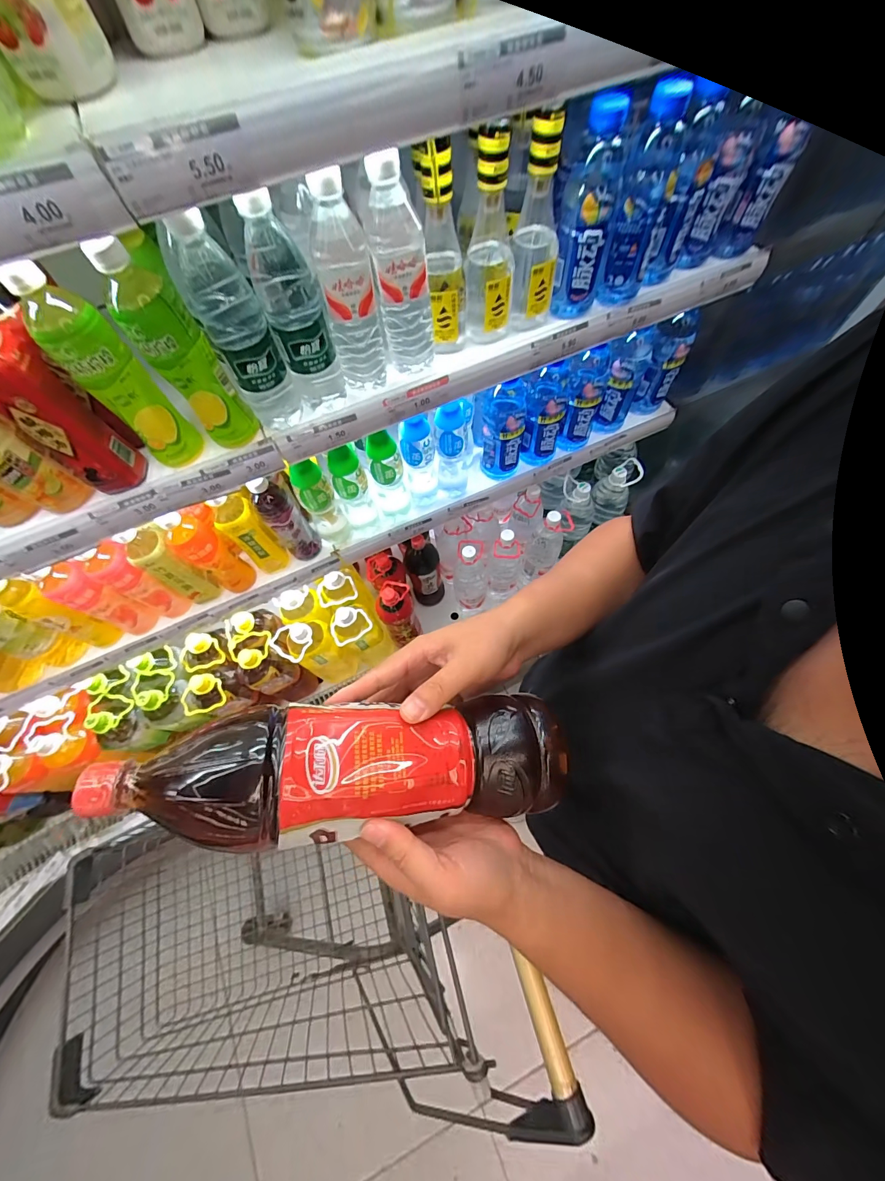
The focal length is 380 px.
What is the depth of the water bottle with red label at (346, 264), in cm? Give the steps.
Edges: (318, 169), (372, 388)
Actual size ≈ 26.2 cm
Size in pixels = sqrt((372 - 318)^2 + (388 - 169)^2) = 226 px
Distance = focal length * actual size / size in pixels = 380 * 26.2 / 226 = 44.1 cm
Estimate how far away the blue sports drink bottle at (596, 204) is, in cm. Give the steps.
Edges: (615, 90), (560, 319)
Actual size ≈ 30.2 cm
Size in pixels = sqrt((615 - 560)^2 + (319 - 90)^2) = 236 px
Distance = focal length * actual size / size in pixels = 380 * 30.2 / 236 = 48.6 cm
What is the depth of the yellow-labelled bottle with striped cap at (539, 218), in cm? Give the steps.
Edges: (541, 111), (530, 328)
Actual size ≈ 28.1 cm
Size in pixels = sqrt((541 - 530)^2 + (328 - 111)^2) = 217 px
Distance = focal length * actual size / size in pixels = 380 * 28.1 / 217 = 49.2 cm
